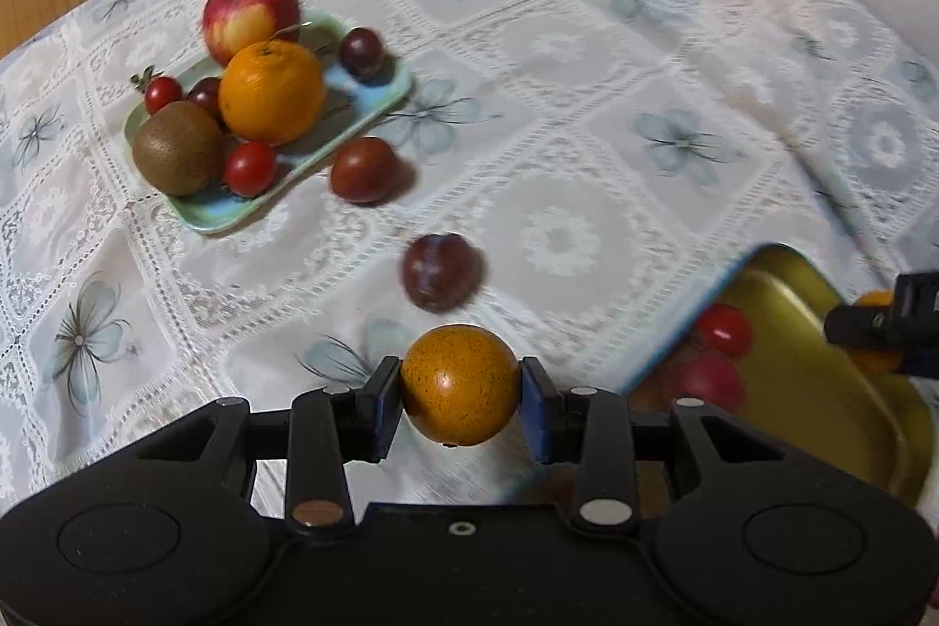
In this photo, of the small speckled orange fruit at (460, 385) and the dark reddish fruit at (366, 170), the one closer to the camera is the small speckled orange fruit.
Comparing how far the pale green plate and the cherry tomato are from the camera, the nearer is the cherry tomato.
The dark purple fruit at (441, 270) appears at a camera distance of 0.239 m.
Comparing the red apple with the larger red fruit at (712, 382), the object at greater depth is the red apple.
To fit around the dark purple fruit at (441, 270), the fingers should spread 0.041 m.
